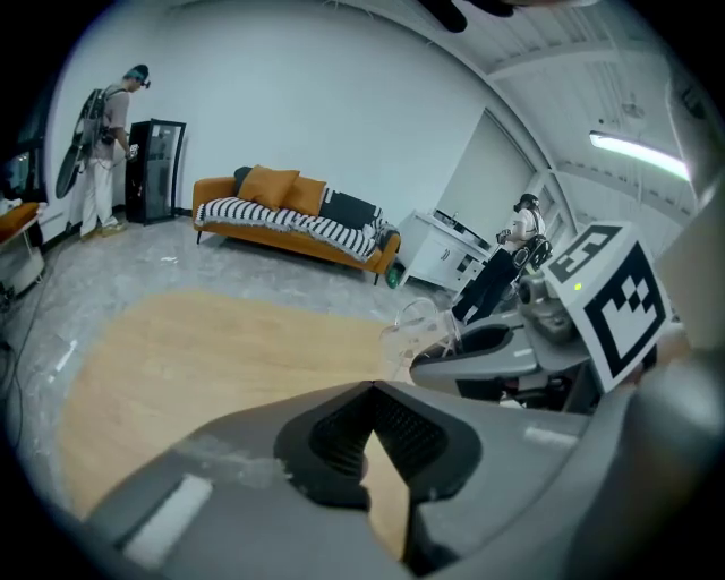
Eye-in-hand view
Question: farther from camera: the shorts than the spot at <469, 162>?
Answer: I don't see the shorts anywhere in the frame.

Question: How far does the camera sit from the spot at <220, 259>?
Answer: around 3.5 ft

